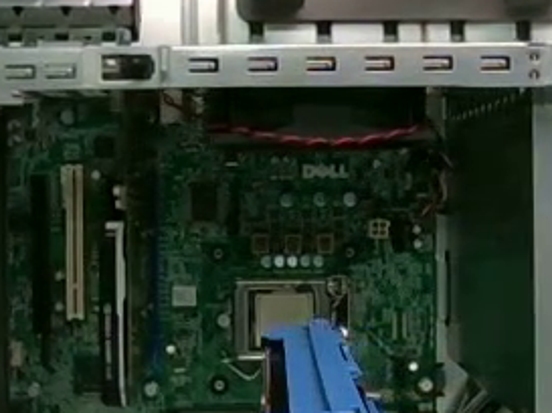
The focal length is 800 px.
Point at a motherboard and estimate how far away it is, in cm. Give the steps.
Location: (176, 233)
Edge pixels: (11, 321), (439, 321)
Size in pixels = 439 − 11 = 428 px
True size ≈ 24.4 cm
Distance from the camera = focal length × true size / size in pixels = 800 × 24.4 / 428 = 45.6 cm
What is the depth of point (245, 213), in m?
0.45
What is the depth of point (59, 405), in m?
0.45
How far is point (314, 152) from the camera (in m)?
0.46
